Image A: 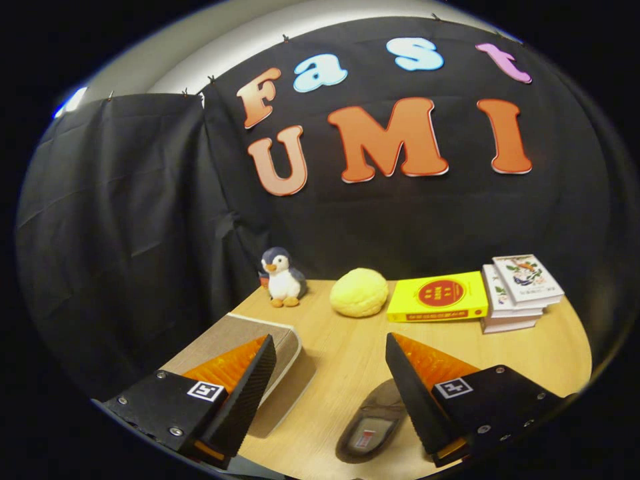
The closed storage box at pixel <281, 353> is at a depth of 12.8 inches.
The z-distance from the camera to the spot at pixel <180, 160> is 36.5 inches.
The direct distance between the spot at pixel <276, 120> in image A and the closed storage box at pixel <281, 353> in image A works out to 38.1 inches.
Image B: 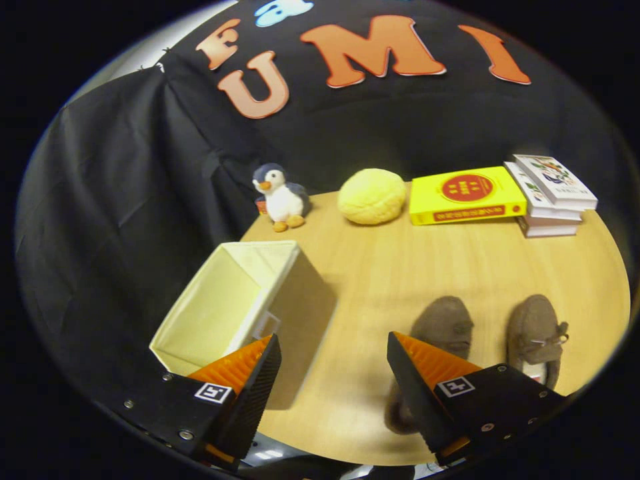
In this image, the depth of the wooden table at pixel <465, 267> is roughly 13.1 inches.
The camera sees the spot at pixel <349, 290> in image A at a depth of 23.2 inches.
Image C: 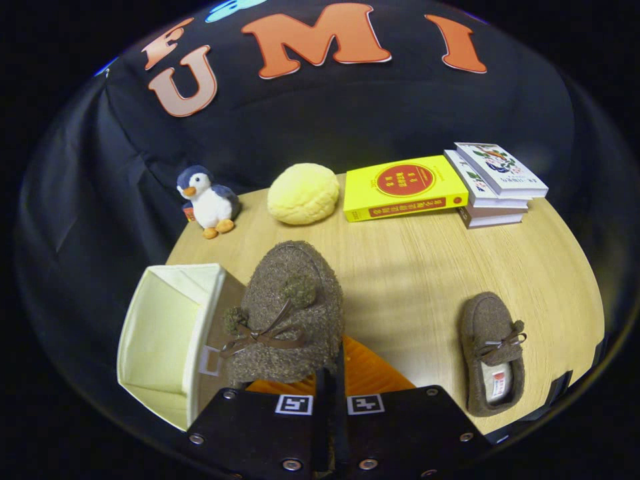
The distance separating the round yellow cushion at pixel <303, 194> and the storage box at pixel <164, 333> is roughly 16.5 inches.
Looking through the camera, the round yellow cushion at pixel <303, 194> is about 17.5 inches away.
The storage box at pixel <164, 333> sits 11.4 inches from the camera.
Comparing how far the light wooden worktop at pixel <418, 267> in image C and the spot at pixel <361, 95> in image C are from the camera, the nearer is the light wooden worktop at pixel <418, 267> in image C.
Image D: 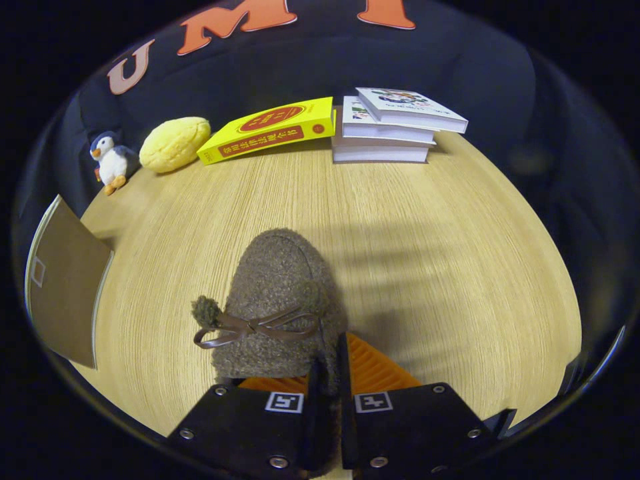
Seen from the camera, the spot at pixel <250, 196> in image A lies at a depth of 41.7 inches.
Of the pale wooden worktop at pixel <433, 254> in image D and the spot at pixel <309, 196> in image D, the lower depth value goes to the pale wooden worktop at pixel <433, 254> in image D.
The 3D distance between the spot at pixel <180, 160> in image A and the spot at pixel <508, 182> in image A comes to 57.3 inches.
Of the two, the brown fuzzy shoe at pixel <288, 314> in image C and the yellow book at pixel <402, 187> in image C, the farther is the yellow book.
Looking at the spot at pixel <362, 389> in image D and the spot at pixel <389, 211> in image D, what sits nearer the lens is the spot at pixel <362, 389> in image D.
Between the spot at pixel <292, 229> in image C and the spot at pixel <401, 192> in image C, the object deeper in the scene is the spot at pixel <292, 229> in image C.
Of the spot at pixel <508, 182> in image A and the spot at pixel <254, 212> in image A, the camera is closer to the spot at pixel <508, 182> in image A.
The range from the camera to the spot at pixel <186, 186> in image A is 38.1 inches.
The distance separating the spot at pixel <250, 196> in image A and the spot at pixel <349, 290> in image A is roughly 30.0 inches.
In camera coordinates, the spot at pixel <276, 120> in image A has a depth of 32.1 inches.
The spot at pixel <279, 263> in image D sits 5.8 inches from the camera.
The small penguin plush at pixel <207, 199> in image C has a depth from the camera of 20.9 inches.
